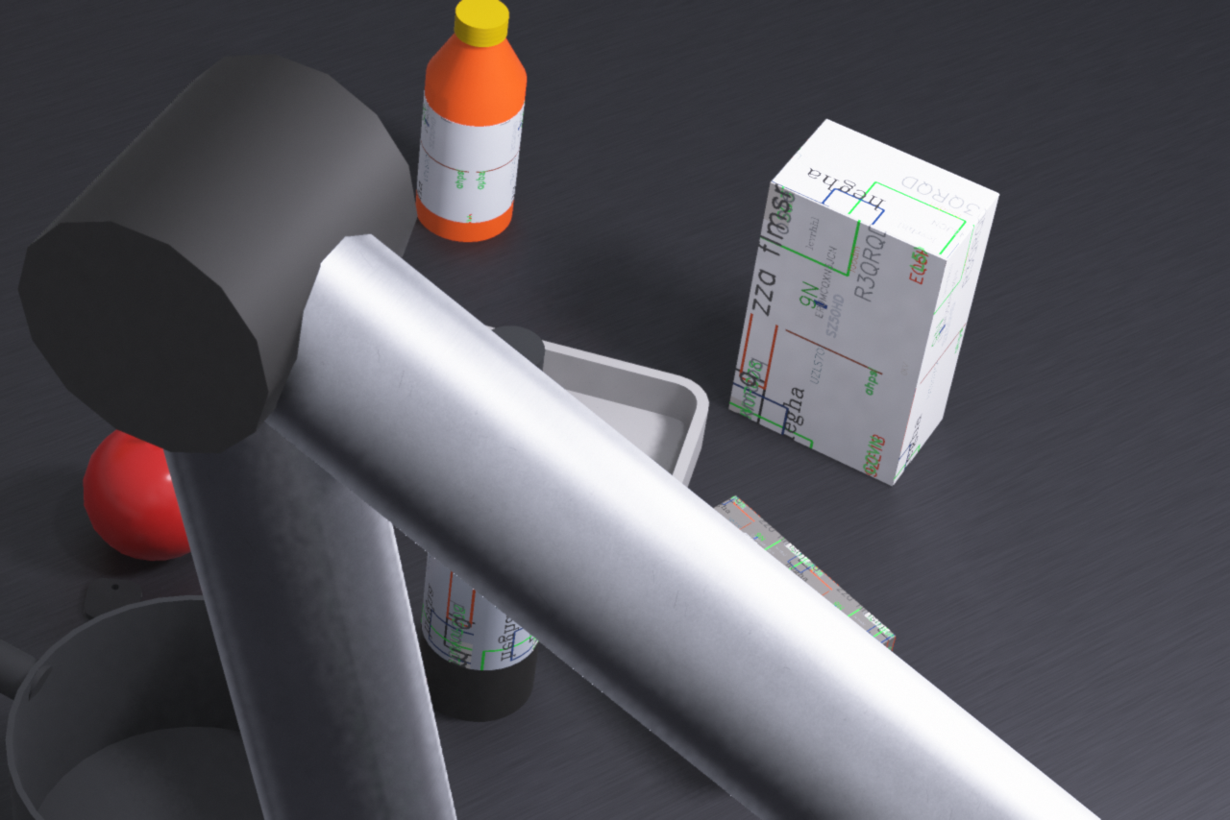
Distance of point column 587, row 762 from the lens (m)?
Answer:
1.52
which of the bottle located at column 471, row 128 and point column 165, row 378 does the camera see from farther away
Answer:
bottle located at column 471, row 128
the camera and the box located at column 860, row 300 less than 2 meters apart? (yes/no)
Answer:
yes
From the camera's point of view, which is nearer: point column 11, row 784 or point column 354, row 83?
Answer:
point column 11, row 784
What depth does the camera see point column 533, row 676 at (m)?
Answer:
1.55
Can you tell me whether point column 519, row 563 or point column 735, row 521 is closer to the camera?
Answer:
point column 519, row 563
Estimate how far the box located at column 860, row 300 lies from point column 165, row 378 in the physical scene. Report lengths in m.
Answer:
0.76
